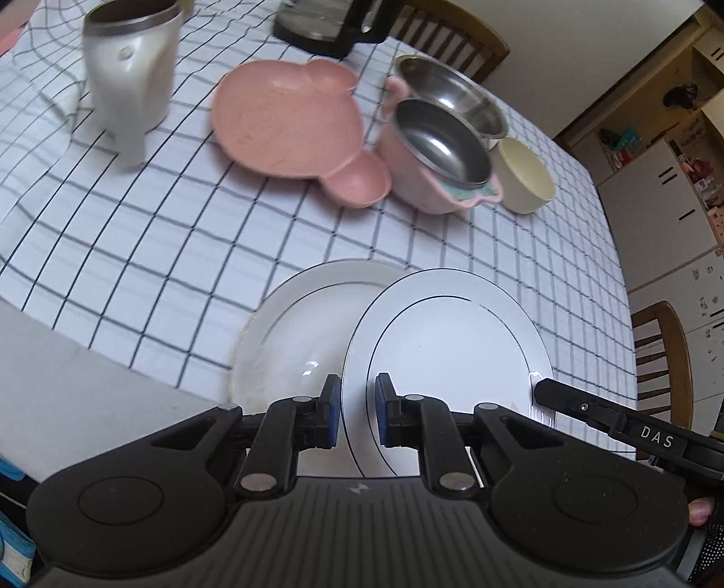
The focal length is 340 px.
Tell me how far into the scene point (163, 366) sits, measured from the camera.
204 mm
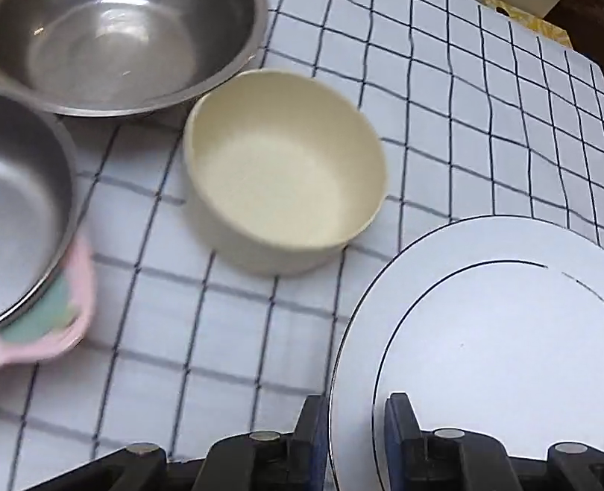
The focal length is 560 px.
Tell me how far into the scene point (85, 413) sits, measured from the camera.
253 mm
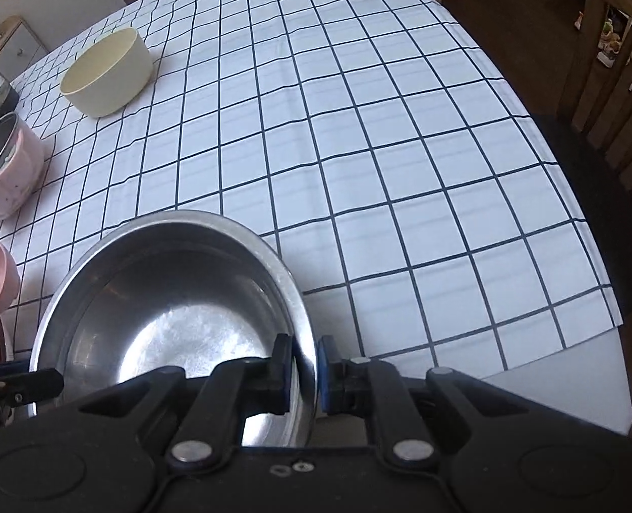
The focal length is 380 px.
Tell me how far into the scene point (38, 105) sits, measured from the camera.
436 mm
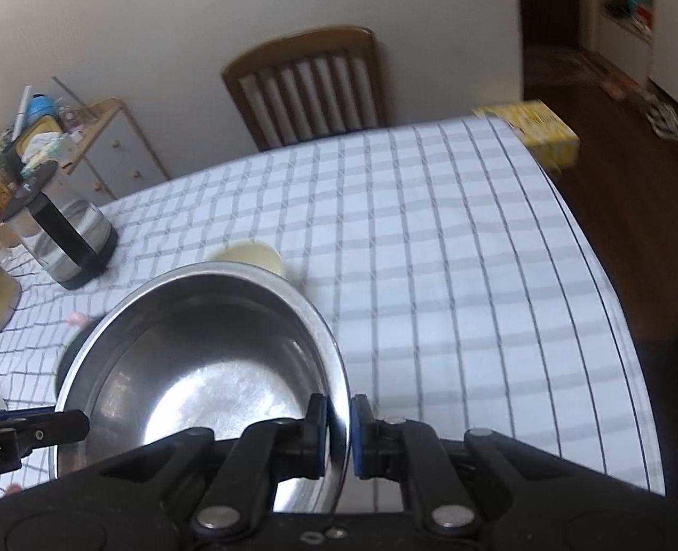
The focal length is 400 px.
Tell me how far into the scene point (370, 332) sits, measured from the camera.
373 mm
